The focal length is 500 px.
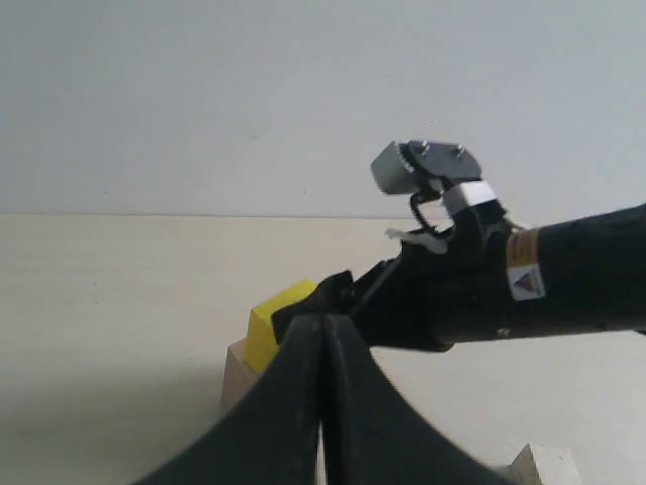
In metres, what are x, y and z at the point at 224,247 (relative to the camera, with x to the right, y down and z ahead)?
(-0.122, 0.034, 0.630)

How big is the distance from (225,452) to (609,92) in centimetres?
79.6

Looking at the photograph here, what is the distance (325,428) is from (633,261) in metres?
0.185

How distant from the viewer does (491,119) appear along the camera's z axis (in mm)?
688

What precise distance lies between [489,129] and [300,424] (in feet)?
2.256

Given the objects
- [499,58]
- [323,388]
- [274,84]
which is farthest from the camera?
[499,58]

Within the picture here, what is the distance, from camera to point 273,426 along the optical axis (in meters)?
0.071

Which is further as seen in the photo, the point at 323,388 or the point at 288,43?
the point at 288,43

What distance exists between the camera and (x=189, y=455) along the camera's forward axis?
64 mm

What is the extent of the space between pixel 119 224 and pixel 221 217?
12.8cm

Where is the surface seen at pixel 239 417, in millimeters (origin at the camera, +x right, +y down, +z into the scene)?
(-12, 29, 74)

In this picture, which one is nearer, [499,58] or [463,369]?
[463,369]

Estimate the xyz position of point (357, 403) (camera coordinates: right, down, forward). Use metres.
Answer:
(0.006, 0.029, 0.079)

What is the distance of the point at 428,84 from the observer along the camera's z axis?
0.632 metres

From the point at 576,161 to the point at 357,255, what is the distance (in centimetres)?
38.8

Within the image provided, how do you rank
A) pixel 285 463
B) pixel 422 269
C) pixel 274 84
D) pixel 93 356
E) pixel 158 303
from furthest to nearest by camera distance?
pixel 274 84 → pixel 158 303 → pixel 93 356 → pixel 422 269 → pixel 285 463

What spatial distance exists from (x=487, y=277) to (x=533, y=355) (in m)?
0.381

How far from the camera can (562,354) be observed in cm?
60.2

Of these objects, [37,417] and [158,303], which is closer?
[37,417]

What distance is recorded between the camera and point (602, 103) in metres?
0.718

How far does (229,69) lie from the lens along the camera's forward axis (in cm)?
56.0

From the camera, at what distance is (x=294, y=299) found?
39.2 cm

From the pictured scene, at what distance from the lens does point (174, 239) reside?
0.621m
